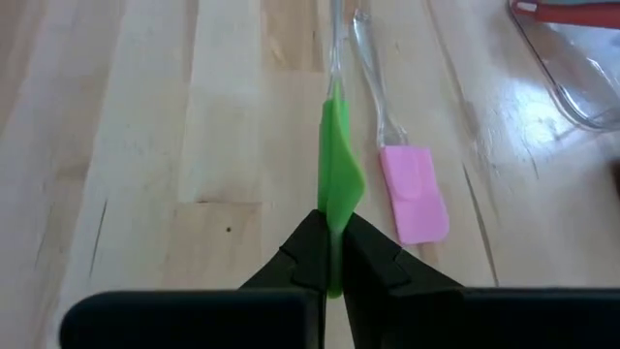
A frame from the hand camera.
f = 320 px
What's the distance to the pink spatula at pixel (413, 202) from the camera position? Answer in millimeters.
Approximately 186 mm
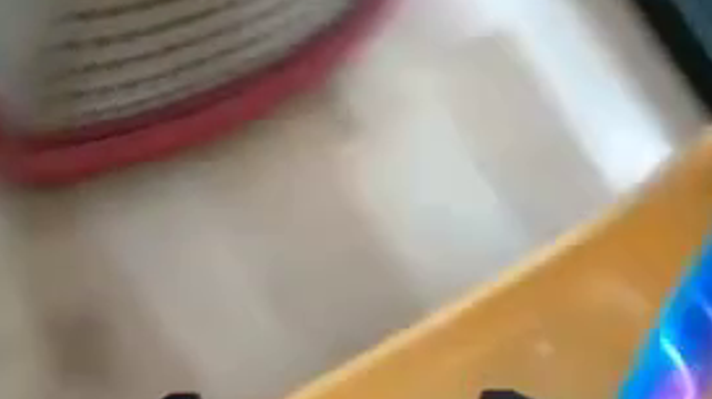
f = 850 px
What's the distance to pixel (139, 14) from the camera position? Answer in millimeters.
Approximately 201 mm
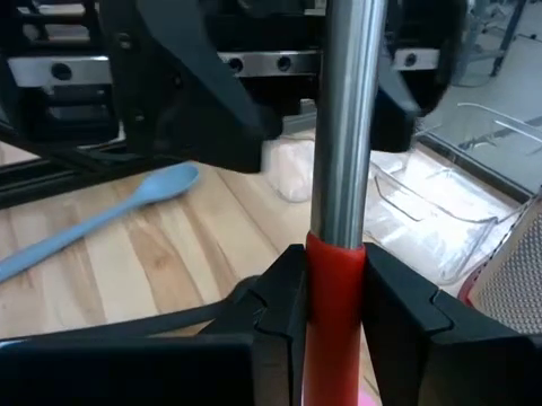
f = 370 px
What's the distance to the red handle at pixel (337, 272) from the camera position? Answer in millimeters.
Approximately 92 mm
